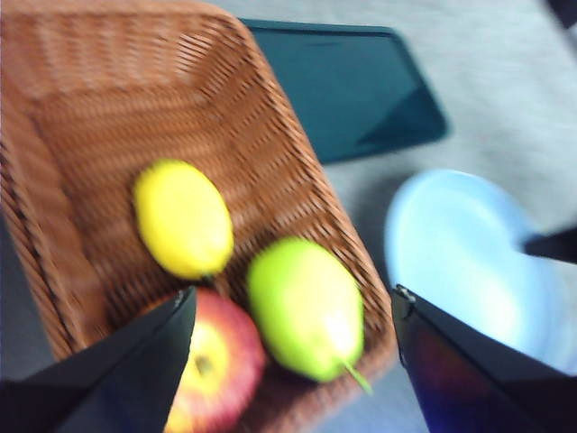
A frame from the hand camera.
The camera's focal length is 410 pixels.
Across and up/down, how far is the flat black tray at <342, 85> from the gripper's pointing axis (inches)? Right 2.0 in, up 2.0 in
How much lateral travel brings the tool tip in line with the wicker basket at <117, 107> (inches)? Left 5.2 in
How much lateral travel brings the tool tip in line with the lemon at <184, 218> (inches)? Left 2.6 in
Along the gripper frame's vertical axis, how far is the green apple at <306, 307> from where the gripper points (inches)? Down 2.4 in
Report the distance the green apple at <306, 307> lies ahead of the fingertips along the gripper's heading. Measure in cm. 9.0 cm
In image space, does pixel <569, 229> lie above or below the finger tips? Above
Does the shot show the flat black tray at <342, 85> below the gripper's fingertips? Nope
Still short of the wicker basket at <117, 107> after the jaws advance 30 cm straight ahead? Nope
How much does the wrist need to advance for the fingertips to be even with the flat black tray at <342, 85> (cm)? 34.7 cm
